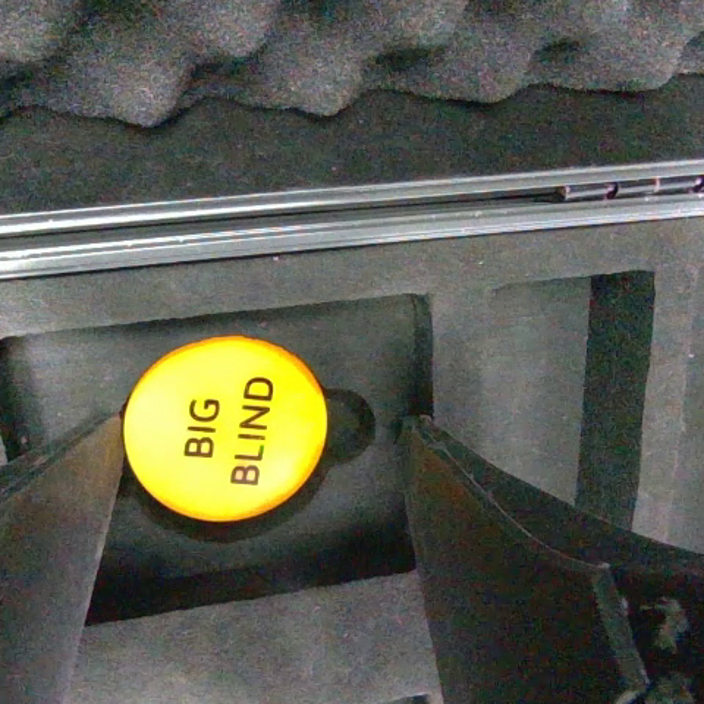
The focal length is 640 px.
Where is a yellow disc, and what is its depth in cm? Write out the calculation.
Position in the image: (225, 417)
Endpoints: (127, 448), (324, 409)
Size in the image = sqrt((324 - 127)^2 + (448 - 409)^2) = 201 px
Actual size ≈ 4.3 cm
Distance from the camera = focal length * actual size / size in the image = 640 * 4.3 / 201 = 13.7 cm
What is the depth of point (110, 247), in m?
0.116
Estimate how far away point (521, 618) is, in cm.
7.5
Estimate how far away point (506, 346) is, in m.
0.161
